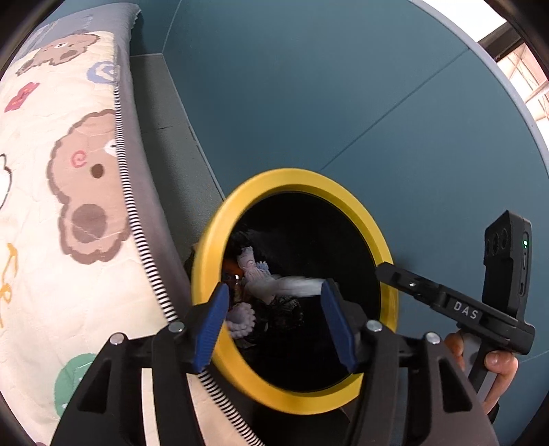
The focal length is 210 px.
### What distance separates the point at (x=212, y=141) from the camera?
28.8 inches.

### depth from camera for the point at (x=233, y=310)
13.3 inches.

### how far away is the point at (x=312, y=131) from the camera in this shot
16.2 inches.

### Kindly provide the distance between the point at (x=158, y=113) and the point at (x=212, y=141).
15.5 inches.

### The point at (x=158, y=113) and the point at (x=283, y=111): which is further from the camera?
The point at (x=158, y=113).

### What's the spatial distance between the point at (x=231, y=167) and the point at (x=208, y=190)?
6.4 inches.

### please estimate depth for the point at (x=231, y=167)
27.2 inches.

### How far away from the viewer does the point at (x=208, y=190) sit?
31.2 inches.

